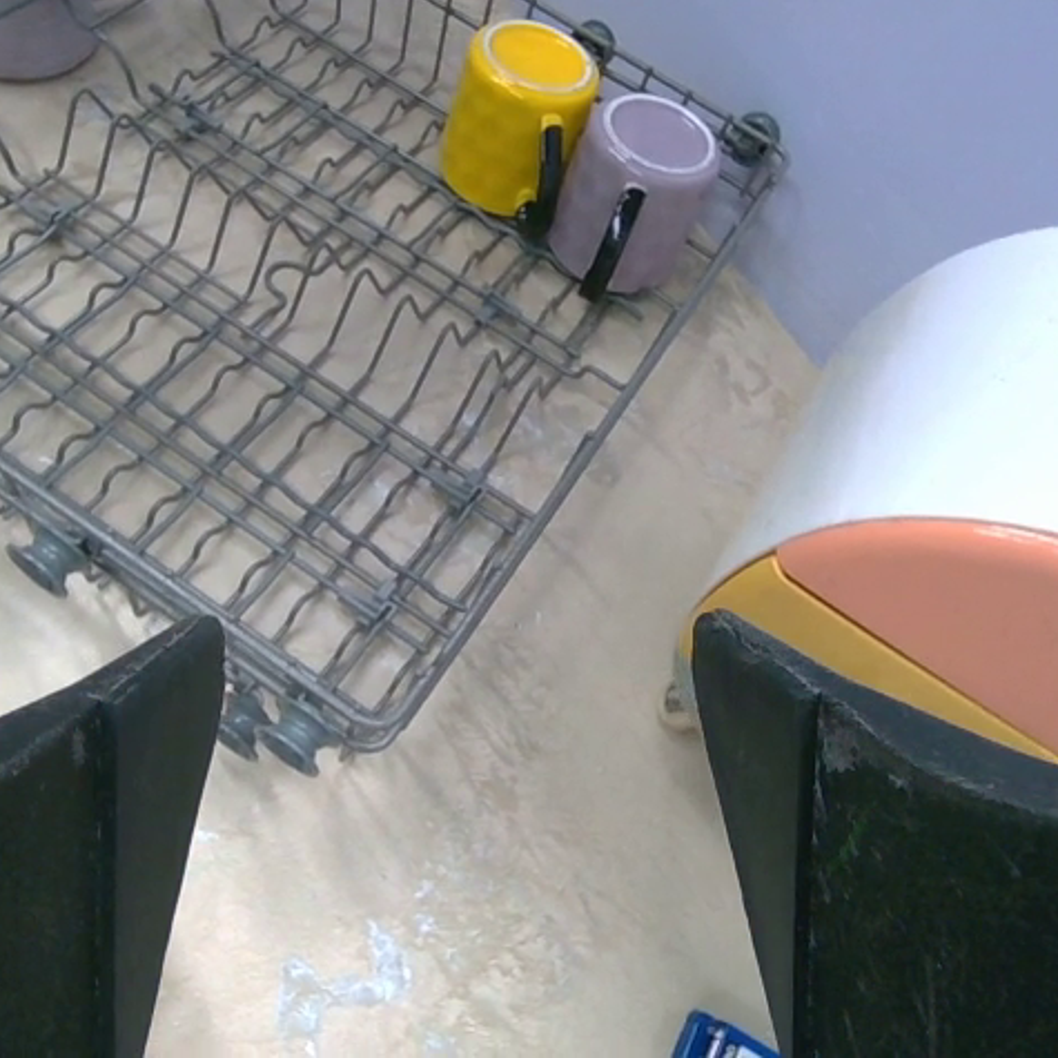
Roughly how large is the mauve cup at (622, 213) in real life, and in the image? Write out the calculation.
Actual span ≈ 13.0 cm
Edges: (585, 298), (673, 103)
Apparent span = √((673 − 585)² + (298 − 103)²) = 214 px
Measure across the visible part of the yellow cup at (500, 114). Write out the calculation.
Actual span ≈ 7.8 cm
Edges: (455, 98), (574, 142)
Apparent span = √((574 − 455)² + (142 − 98)²) = 127 px
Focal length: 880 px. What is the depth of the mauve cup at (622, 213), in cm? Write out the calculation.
Depth = focal length × actual span / apparent span = 880 × 13.0 / 214 = 53.5 cm
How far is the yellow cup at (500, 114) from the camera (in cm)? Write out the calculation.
Depth = focal length × actual span / apparent span = 880 × 7.8 / 127 = 54.0 cm
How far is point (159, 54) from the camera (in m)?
0.593
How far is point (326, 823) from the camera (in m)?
0.396
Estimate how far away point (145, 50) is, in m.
0.593
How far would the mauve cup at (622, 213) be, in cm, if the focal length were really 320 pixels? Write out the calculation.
Depth = focal length × actual span / apparent span = 320 × 13.0 / 214 = 19.4 cm
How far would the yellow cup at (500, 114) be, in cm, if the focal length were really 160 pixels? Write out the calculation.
Depth = focal length × actual span / apparent span = 160 × 7.8 / 127 = 9.8 cm
